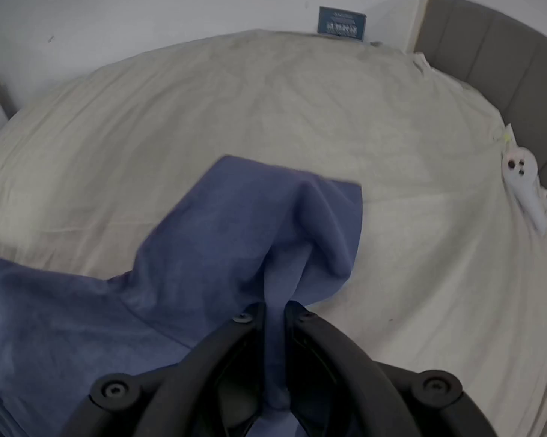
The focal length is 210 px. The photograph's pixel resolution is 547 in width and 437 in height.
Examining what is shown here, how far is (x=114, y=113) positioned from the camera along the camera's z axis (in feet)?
0.85

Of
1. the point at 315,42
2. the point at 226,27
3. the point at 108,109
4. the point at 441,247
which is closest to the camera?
the point at 441,247

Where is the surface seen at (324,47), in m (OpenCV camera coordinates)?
(0.127, -0.432, 0.414)

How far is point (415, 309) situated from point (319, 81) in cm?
32.2

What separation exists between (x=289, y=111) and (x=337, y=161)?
0.311ft

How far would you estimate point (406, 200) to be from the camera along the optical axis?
167mm

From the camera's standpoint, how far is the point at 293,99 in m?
0.25

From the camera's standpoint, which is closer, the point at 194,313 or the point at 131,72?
the point at 194,313

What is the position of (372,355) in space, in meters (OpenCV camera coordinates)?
(0.065, 0.090, 0.112)

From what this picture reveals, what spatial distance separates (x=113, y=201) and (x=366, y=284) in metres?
0.23

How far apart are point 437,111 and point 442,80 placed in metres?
0.22

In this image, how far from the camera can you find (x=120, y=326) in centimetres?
11.4

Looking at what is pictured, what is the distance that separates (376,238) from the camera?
151mm

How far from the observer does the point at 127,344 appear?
0.11 metres

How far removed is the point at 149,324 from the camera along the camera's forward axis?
4.65 inches

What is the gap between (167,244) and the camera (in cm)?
13.4

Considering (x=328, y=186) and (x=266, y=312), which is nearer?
(x=266, y=312)

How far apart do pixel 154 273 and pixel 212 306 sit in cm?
4.6

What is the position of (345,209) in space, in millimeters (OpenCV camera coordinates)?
(52, -6, 149)

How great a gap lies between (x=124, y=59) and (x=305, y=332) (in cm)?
105.5

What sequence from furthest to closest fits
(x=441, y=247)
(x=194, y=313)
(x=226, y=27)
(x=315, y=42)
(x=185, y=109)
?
(x=226, y=27)
(x=315, y=42)
(x=185, y=109)
(x=441, y=247)
(x=194, y=313)

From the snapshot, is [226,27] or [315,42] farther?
[226,27]

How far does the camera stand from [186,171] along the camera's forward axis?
186mm
